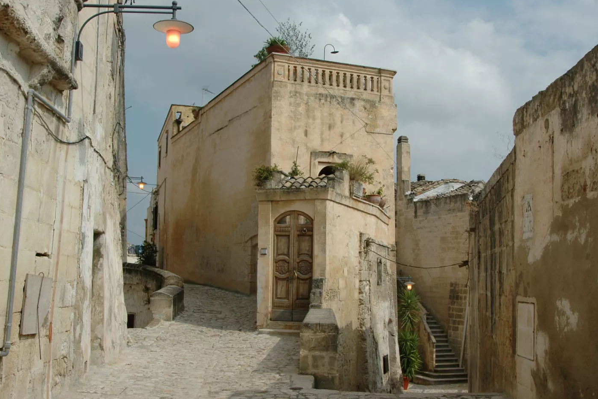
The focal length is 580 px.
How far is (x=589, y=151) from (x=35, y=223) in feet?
16.6

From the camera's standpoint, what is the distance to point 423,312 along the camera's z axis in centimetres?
2123

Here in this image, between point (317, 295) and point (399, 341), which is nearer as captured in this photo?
point (317, 295)

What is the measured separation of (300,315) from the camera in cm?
1174

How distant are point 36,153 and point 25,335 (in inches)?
67.3

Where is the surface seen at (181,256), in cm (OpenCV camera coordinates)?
(-463, 225, 2297)

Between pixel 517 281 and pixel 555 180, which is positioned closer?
pixel 555 180

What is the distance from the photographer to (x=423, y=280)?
23.0 meters

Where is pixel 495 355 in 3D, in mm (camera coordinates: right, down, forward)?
(2627, 2086, 7808)

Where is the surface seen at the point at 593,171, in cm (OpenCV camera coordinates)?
(241, -23, 480)

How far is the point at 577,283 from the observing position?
4964 mm

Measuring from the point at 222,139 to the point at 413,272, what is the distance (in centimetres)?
948

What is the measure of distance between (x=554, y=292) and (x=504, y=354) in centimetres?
206

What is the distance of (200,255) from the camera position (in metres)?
20.9

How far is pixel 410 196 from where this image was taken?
24.2 m

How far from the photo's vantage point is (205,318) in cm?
1340

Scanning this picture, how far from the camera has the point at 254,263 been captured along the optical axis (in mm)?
17075

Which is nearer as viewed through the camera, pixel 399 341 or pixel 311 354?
pixel 311 354

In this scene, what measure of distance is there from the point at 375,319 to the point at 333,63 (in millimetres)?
7785

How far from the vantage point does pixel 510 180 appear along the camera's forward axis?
282 inches

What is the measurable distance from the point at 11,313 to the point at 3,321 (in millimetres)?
87

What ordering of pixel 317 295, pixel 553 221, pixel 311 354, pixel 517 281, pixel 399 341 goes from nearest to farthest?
pixel 553 221 < pixel 517 281 < pixel 311 354 < pixel 317 295 < pixel 399 341

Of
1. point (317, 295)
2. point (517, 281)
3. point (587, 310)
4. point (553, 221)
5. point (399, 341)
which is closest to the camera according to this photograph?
point (587, 310)
